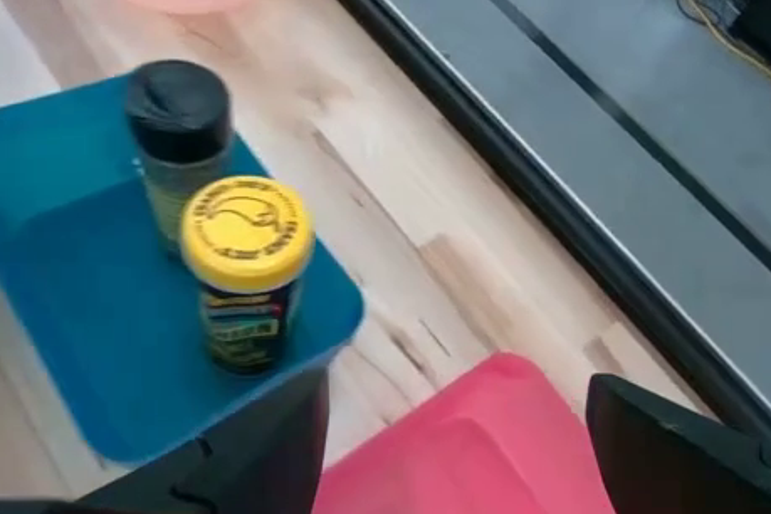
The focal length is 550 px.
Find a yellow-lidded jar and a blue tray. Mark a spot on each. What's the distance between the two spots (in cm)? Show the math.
Yellow-lidded jar: pixel (247, 239), depth ~ 20.5 cm
Blue tray: pixel (31, 158), depth ~ 28.2 cm
Difference in the image plane ~ 14.6 cm
Depth difference = 28.2 - 20.5 = 7.7 cm
Straight-line distance = sqrt(difference in the image plane**2 + depth difference**2) = sqrt(14.6**2 + 7.7**2) = 16.5 cm
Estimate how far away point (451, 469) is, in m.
0.299
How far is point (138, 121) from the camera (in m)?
0.227
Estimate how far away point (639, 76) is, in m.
2.031
